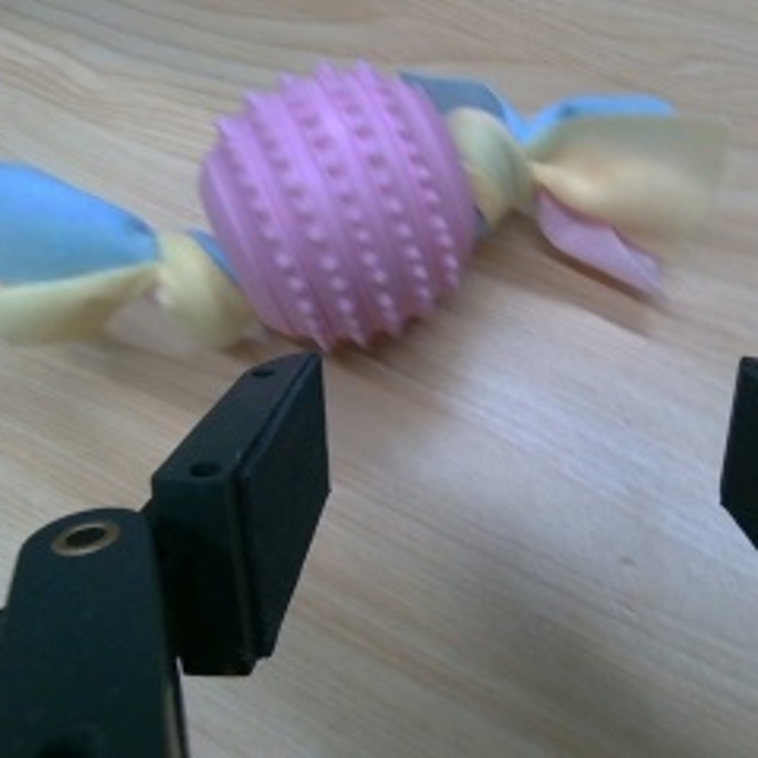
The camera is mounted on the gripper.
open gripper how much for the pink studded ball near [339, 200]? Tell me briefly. 5 cm or so.
